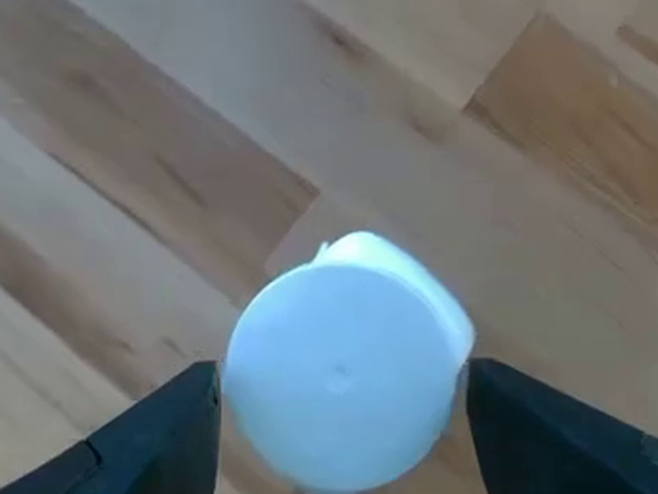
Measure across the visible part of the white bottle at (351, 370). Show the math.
Real span: about 3.8 cm
Edge pixels: (267, 286), (430, 449)
Apparent span = sqrt((430 - 267)^2 + (449 - 286)^2) = 231 px
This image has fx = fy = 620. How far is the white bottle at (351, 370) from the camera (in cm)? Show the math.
Depth = focal length * real span / apparent span = 620 * 3.8 / 231 = 10.2 cm
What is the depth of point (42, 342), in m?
0.197
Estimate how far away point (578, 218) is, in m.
0.179
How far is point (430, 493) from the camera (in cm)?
18.2
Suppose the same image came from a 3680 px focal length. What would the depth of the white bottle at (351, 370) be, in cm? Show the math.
Depth = focal length * real span / apparent span = 3680 * 3.8 / 231 = 60.5 cm
